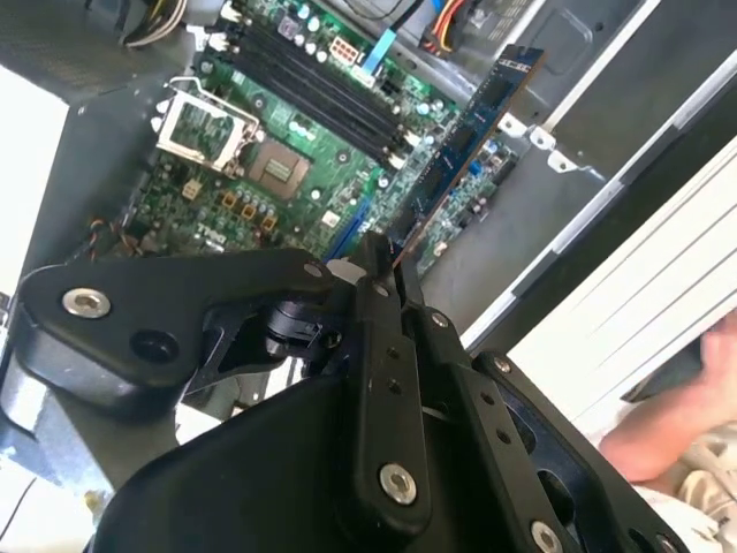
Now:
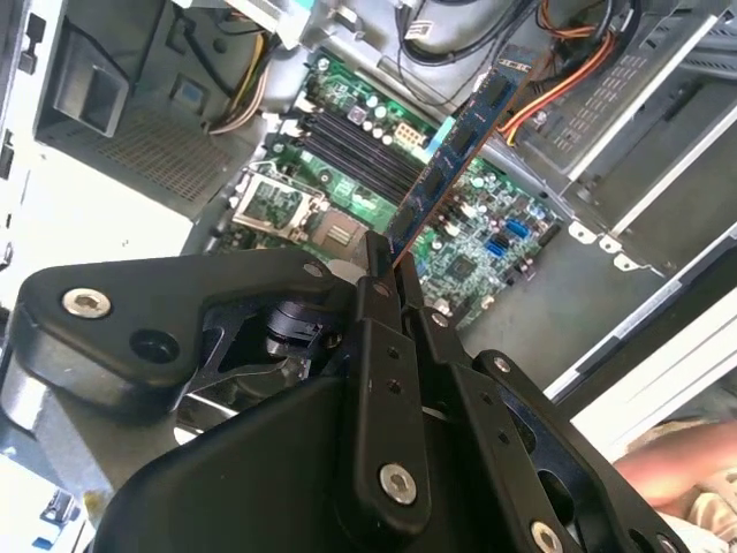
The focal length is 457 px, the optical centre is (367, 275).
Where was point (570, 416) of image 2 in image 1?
[508, 347]
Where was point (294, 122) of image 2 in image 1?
[221, 36]
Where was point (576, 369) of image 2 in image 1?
[512, 291]
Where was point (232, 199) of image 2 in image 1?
[153, 121]
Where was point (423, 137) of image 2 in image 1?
[360, 55]
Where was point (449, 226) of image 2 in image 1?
[393, 158]
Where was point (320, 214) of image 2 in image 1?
[256, 146]
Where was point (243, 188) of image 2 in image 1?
[165, 108]
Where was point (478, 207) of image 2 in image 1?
[425, 139]
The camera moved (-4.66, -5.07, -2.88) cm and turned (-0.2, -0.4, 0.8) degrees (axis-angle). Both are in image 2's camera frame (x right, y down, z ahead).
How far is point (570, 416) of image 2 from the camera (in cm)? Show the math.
Same point in image 1: (508, 347)
Lens distortion: small
With the camera's turn undone = (508, 347) rotated by (0.2, 0.4, -0.8) degrees = (512, 344)
Shift in y = 344 - 416 = -72 px
Pixels from centre = 344 - 275 = 69 px
Depth = (focal length * move down - pixels from centre * move ahead) / shift = (457 * (-5.07) - 69 * (-2.88)) / (-72) = (-2316.99 - (-198.72)) / (-72) = -2118.27 / (-72) = 29.4 cm
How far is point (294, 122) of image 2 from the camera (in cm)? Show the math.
Same point in image 1: (221, 36)
Lens distortion: small
With the camera's turn undone = (221, 36) rotated by (0.2, 0.4, -0.8) degrees = (221, 37)
Shift in y = 37 - 122 = -85 px
Pixels from centre = 37 - 275 = -238 px
Depth = (focal length * move down - pixels from centre * move ahead) / shift = (457 * (-5.07) - (-238) * (-2.88)) / (-85) = (-2316.99 - 685.44) / (-85) = -3002.43 / (-85) = 35.3 cm
